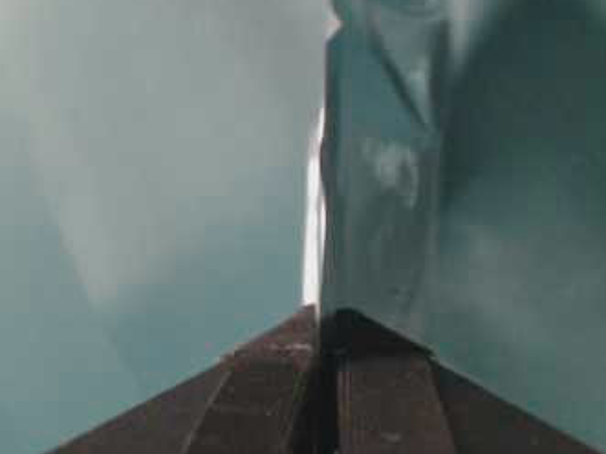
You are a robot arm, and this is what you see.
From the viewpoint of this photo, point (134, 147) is 35.6 centimeters away.
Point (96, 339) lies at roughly 37.1 centimeters from the camera.
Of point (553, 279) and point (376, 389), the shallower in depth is point (376, 389).
